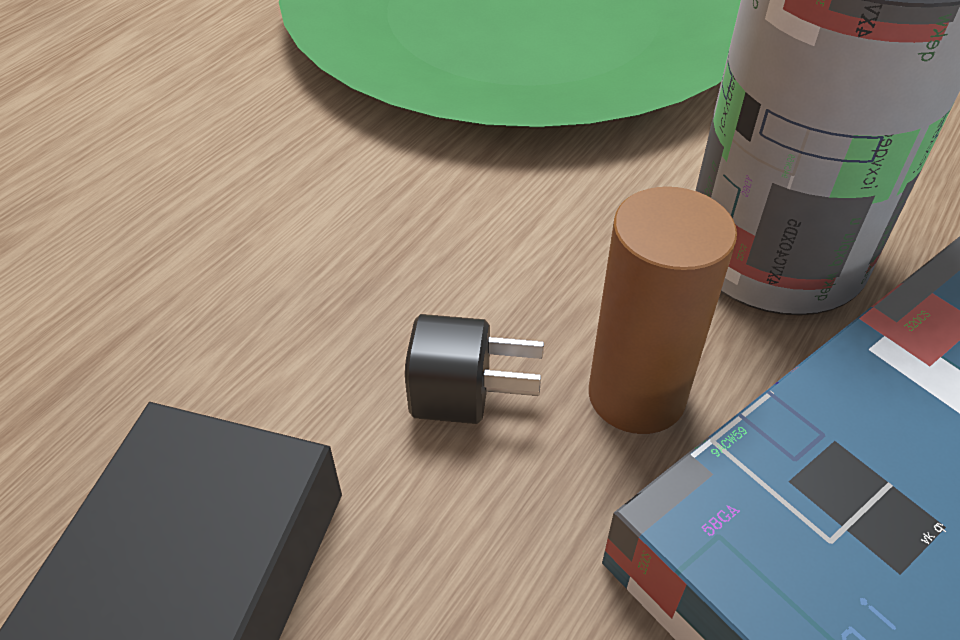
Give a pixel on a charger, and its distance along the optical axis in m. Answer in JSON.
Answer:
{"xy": [461, 368], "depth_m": 0.250}

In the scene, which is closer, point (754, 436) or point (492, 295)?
point (754, 436)

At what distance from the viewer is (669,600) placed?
0.217 m

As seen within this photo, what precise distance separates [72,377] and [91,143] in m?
0.128

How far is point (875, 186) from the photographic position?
253mm

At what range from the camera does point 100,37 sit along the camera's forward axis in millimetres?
419

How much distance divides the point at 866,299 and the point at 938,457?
91 millimetres

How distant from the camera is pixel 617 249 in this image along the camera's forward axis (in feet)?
0.730

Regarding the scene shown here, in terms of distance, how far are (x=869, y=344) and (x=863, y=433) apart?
3.3cm

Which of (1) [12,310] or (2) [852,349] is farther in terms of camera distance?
(1) [12,310]

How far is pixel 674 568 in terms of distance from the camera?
0.207 m

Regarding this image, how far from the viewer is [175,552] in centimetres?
21.2

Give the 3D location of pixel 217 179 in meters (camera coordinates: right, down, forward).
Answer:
(-0.106, -0.057, 0.349)

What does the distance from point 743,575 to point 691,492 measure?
2.4cm

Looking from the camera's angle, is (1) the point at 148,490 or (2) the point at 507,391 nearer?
(1) the point at 148,490

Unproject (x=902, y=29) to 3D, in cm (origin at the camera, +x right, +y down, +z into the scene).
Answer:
(10.5, -7.2, 21.4)

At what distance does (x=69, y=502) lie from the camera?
9.96 inches

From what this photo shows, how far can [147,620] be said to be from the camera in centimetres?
20.1
